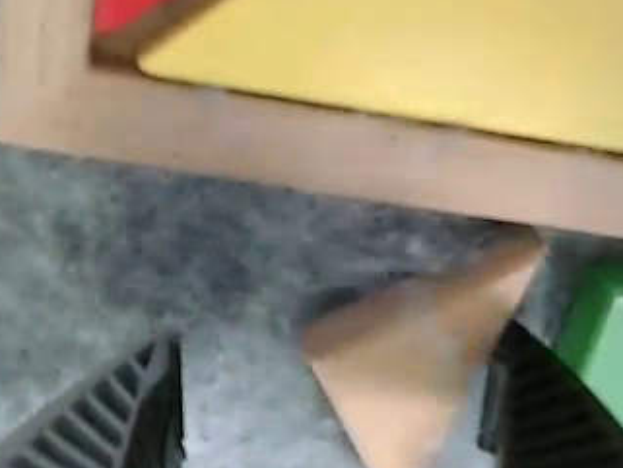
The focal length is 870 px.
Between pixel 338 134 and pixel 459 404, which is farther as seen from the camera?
pixel 459 404

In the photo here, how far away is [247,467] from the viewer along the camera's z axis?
13.4 centimetres

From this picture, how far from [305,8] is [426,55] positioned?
1.5 centimetres

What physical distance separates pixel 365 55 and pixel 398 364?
0.150 ft

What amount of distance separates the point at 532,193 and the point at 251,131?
0.124 feet

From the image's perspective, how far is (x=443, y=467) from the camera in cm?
14.1

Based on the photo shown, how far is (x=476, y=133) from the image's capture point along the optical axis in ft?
0.360

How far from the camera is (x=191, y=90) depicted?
0.101m

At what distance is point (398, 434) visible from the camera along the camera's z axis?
0.428ft

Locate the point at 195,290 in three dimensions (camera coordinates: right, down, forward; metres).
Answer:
(-0.016, 0.008, 0.119)

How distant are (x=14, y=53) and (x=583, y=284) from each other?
3.32 inches

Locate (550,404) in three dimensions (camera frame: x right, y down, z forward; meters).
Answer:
(0.029, 0.021, 0.109)

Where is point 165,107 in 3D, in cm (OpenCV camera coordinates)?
(-1.7, -1.5, 10.1)

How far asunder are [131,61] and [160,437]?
1.84 inches

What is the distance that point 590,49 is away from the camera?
0.107 meters

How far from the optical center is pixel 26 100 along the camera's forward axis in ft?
0.323

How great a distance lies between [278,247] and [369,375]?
2.3 cm

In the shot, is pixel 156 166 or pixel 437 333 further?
pixel 437 333

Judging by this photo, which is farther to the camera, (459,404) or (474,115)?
(459,404)

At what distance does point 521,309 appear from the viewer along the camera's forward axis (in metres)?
0.131

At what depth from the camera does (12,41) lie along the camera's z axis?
9.5cm
